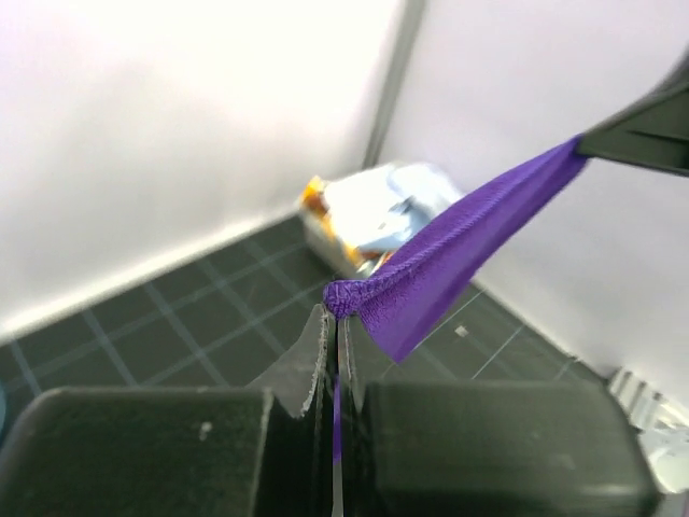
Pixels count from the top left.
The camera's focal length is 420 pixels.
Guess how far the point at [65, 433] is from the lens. 0.032 meters.
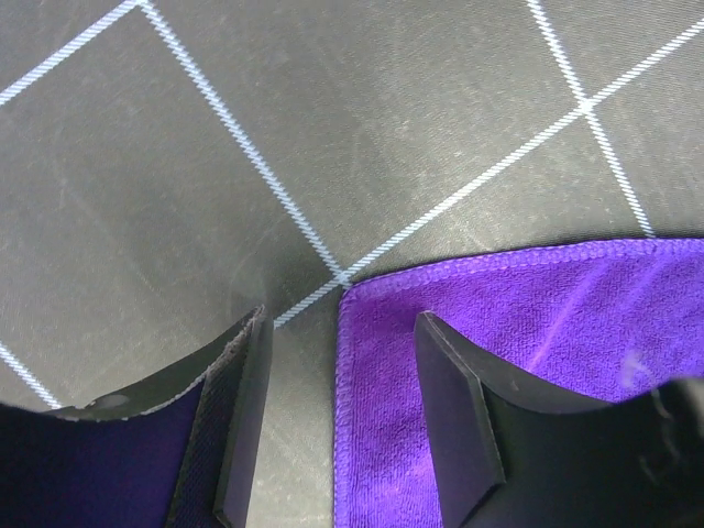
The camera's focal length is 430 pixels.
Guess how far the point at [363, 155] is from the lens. 0.145 meters.
